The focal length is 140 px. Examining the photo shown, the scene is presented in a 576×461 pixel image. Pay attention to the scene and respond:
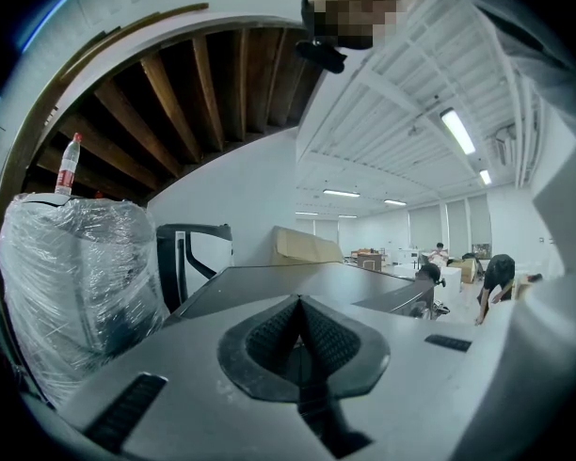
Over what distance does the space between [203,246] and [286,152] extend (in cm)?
140.0

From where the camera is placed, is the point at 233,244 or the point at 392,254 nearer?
the point at 233,244

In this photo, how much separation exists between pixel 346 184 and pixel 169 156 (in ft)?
12.306

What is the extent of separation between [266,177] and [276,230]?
2.002 ft

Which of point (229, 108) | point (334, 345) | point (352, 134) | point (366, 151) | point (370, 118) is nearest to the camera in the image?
point (334, 345)

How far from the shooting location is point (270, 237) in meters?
1.576

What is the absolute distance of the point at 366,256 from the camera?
12.279ft

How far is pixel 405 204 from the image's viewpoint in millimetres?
4124

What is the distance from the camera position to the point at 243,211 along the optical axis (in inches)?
58.39

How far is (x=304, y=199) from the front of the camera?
4289mm

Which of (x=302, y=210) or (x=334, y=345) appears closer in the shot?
(x=334, y=345)

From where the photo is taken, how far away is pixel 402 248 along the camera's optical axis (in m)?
4.251

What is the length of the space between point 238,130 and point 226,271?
1389 mm

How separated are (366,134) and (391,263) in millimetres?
4608

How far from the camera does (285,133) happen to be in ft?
5.230

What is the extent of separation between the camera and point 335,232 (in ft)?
17.504

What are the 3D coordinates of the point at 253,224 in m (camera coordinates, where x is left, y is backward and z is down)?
(0.373, -1.520, -0.066)

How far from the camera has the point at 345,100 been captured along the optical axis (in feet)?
3.371

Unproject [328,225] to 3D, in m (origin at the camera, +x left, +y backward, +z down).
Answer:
(-1.509, -5.224, -0.195)

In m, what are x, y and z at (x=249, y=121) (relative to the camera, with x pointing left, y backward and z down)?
(0.417, -1.268, -1.152)

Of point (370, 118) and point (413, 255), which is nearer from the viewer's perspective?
point (370, 118)

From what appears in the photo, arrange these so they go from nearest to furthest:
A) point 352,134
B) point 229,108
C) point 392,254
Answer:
point 229,108 < point 352,134 < point 392,254

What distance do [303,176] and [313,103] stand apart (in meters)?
2.137
